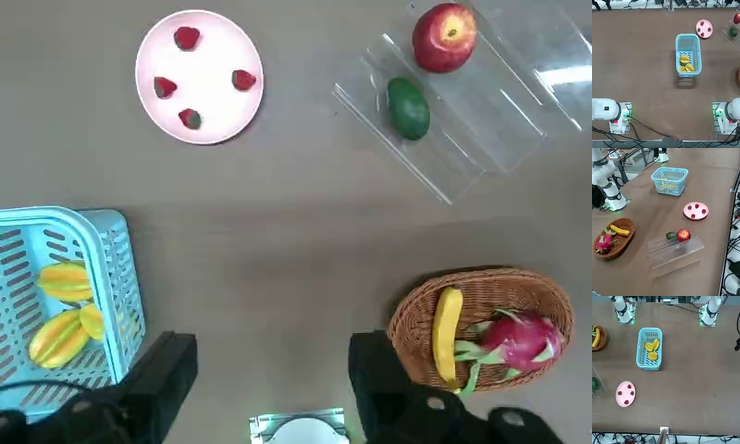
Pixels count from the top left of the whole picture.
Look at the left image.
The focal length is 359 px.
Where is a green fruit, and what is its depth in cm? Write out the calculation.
Pixel: (407, 108)
Endpoints: (407, 78), (407, 140)
Size in pixels = 140 - 78 = 62 px
Real size: about 9.0 cm
Depth = focal length * real size / size in pixels = 359 * 9.0 / 62 = 52.1 cm
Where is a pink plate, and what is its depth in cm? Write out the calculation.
Pixel: (199, 76)
Endpoints: (135, 77), (263, 77)
Size in pixels = 263 - 135 = 128 px
Real size: about 19.8 cm
Depth = focal length * real size / size in pixels = 359 * 19.8 / 128 = 55.5 cm
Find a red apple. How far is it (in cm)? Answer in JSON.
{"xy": [445, 36], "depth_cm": 43.4}
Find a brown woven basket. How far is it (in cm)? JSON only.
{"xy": [480, 297], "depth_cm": 67.8}
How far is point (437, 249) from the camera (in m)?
0.670
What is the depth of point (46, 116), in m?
0.577
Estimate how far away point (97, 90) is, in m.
0.572
